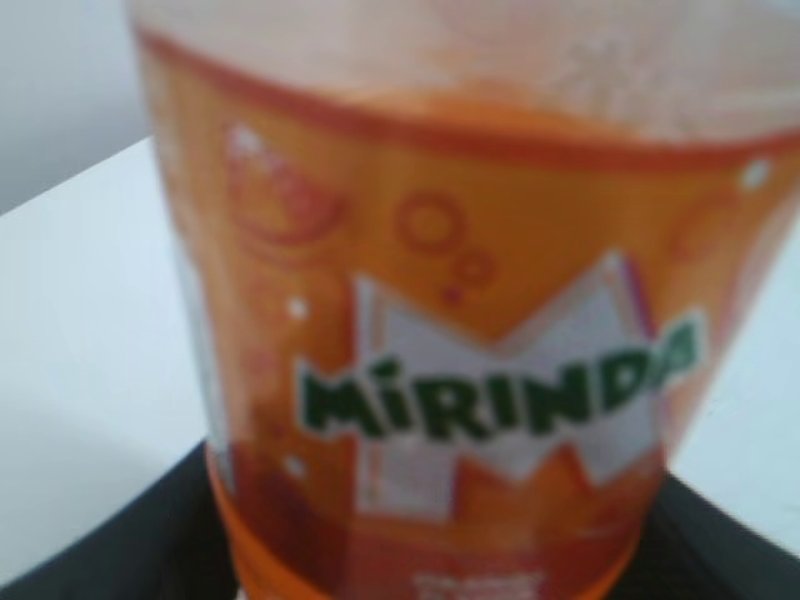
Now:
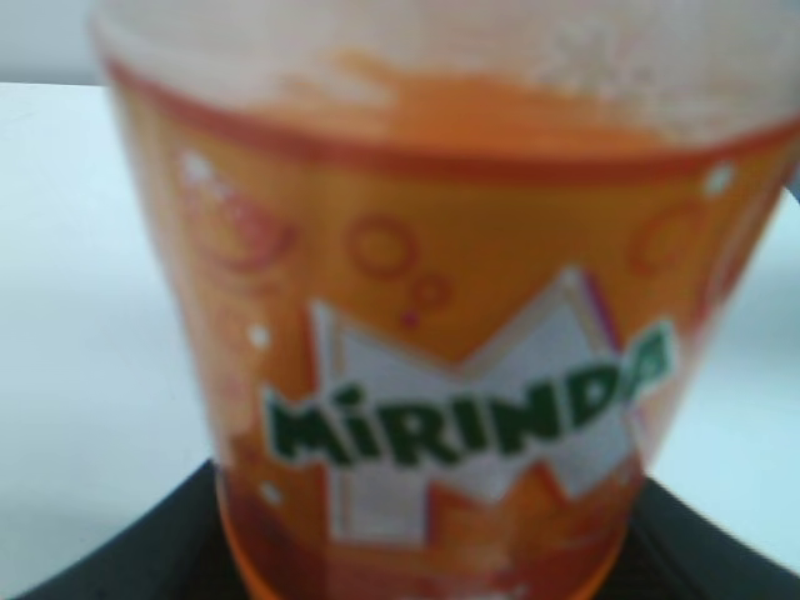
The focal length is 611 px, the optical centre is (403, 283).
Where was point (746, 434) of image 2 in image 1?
out of view
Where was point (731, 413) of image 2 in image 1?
out of view
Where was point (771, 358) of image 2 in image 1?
out of view
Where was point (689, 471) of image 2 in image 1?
out of view
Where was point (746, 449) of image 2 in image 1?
out of view
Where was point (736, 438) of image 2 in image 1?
out of view
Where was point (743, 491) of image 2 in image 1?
out of view
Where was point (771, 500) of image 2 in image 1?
out of view
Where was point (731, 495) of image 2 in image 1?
out of view
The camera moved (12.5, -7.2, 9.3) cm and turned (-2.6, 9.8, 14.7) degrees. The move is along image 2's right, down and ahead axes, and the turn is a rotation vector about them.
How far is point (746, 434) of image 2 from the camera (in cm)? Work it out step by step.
Same point in image 1: out of view, so can't triangulate
Depth by eye ≈ 23.0 cm
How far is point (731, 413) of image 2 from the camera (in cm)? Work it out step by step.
Same point in image 1: out of view, so can't triangulate
Depth by eye ≈ 23.7 cm
